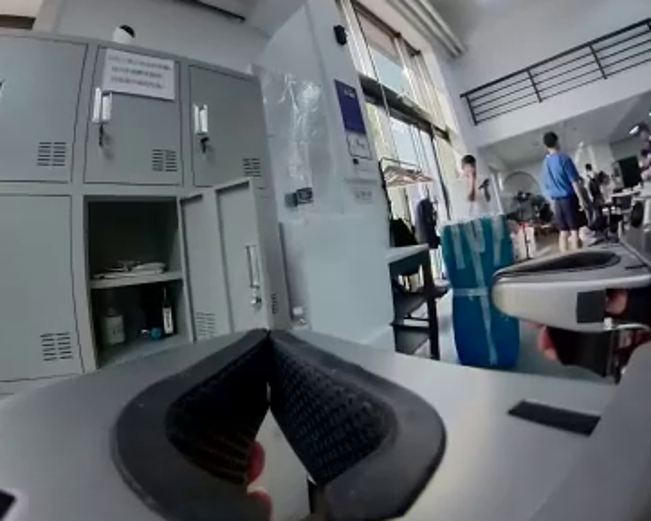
Relative to the camera, point 91,170 sits at a depth of 18.4 in.
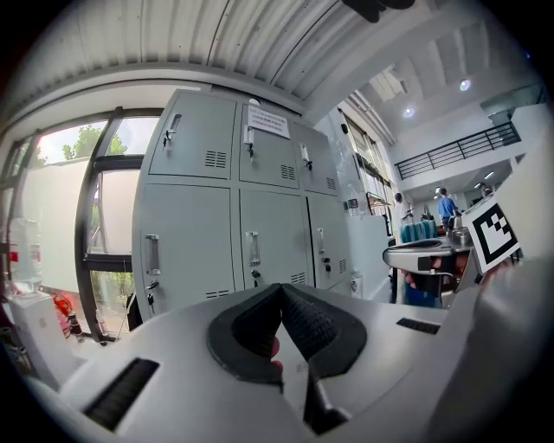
Relative to the camera, point 228,126 sits at a depth of 16.8 in.
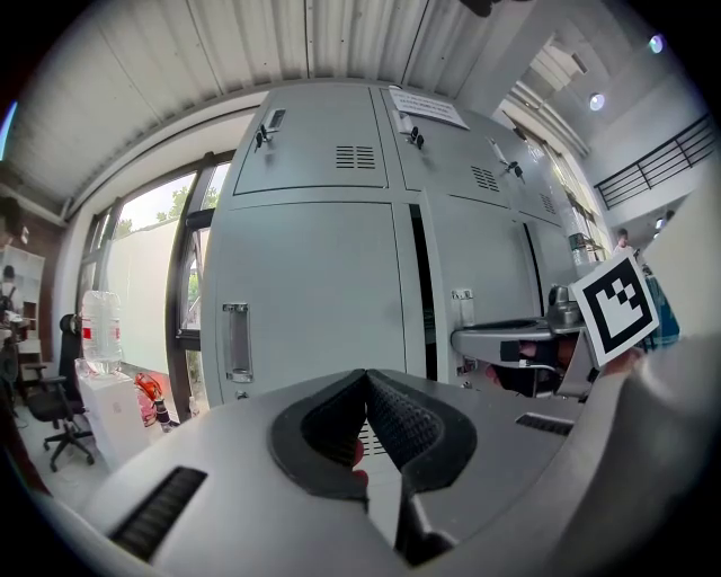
Relative to the camera, point 438,299 sits at a depth of 8.4 in.
